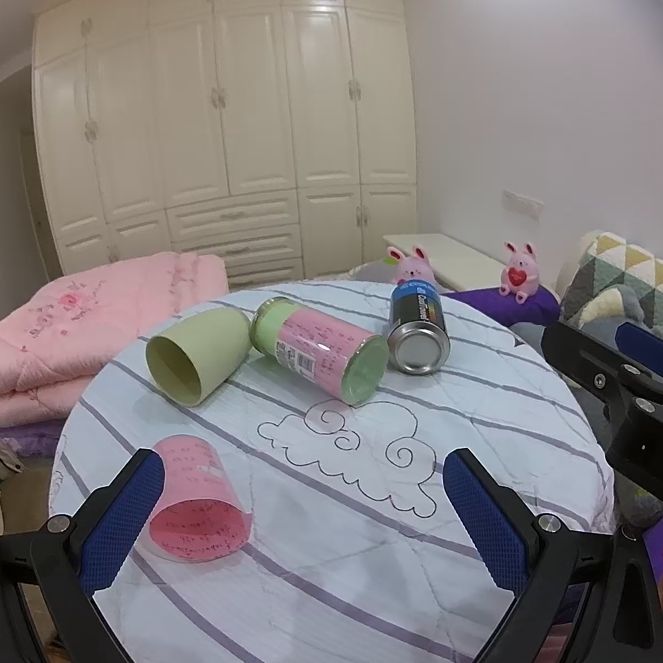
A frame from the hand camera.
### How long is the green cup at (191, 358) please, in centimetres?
11.8 centimeters

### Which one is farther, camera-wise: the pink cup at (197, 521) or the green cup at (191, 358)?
The green cup

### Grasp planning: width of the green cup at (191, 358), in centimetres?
7.3 centimeters

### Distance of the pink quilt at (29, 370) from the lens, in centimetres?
71.1 centimeters

